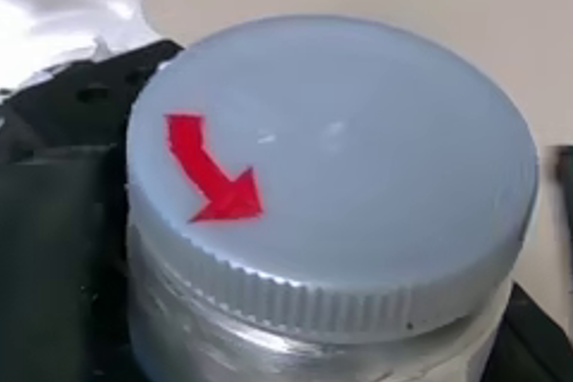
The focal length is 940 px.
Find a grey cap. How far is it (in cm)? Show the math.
Location: (335, 180)
Opposite edges: (129, 124), (523, 229)
Span in pixels = √((523 − 129)² + (229 − 124)²) = 408 px
Physical span ≈ 5.2 cm
Distance from the camera = focal length × physical span ÷ span in pixels = 940 × 5.2 ÷ 408 = 12.0 cm
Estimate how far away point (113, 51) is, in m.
0.20
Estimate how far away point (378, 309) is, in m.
0.11
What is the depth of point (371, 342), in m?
0.11
